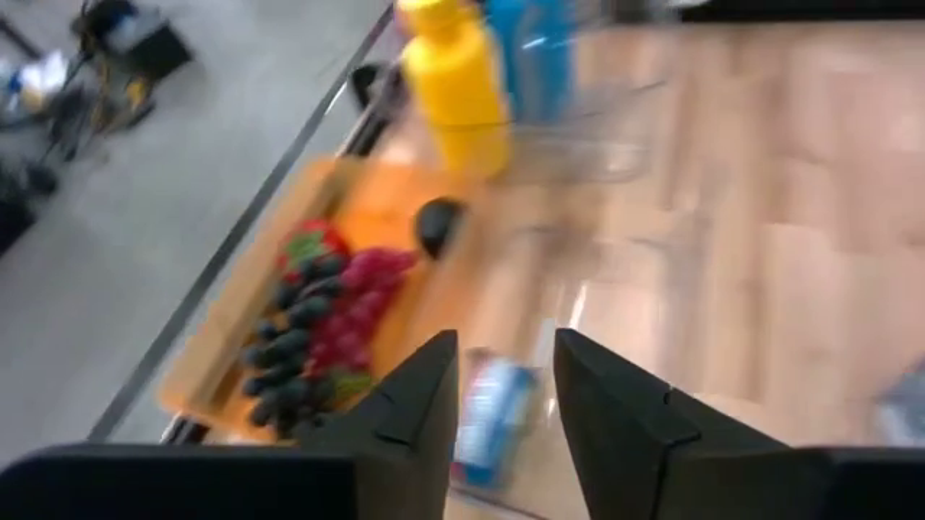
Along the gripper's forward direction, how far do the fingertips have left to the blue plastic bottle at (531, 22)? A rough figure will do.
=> Roughly 29 cm.
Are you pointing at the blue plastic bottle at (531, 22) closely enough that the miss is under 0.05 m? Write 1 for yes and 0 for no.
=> 0
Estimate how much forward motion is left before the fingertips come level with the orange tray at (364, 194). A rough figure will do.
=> Roughly 37 cm.
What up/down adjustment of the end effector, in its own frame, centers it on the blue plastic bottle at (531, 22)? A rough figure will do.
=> 11 cm up.
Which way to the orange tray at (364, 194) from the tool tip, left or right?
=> Left.
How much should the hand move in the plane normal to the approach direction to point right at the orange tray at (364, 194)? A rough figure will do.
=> 11 cm left, 4 cm down.
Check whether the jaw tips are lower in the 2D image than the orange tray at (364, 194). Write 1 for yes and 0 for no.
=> 1.
